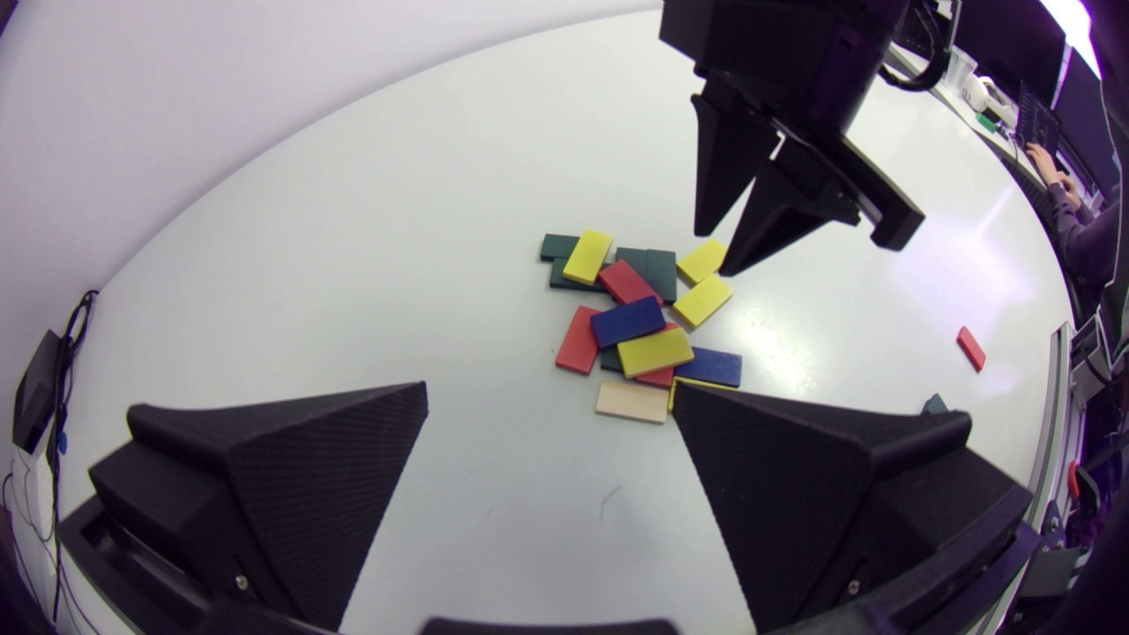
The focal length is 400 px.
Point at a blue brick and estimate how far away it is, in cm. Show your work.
Pixel: (632, 320)
Edges: (593, 332), (660, 311)
Span in pixels = √((660 - 593)² + (332 - 311)²) = 70 px
Actual span ≈ 4.2 cm
Distance from the camera = focal length · actual span / span in pixels = 400 · 4.2 / 70 = 24.0 cm
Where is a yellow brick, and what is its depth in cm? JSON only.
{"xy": [589, 252], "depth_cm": 26.9}
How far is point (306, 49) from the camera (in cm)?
38.7
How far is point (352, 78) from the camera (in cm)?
46.0
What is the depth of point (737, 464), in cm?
7.5
